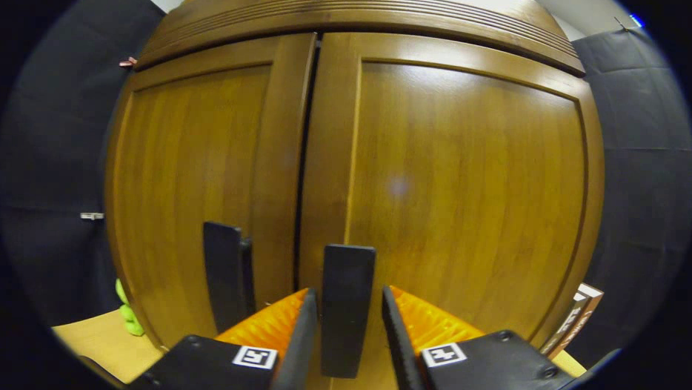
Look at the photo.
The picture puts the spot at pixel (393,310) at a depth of 11 cm.
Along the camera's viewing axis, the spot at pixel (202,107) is 17 cm out.
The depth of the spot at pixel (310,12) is 15 cm.
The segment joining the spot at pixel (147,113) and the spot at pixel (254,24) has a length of 16 cm.
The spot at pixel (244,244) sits 14 cm from the camera.
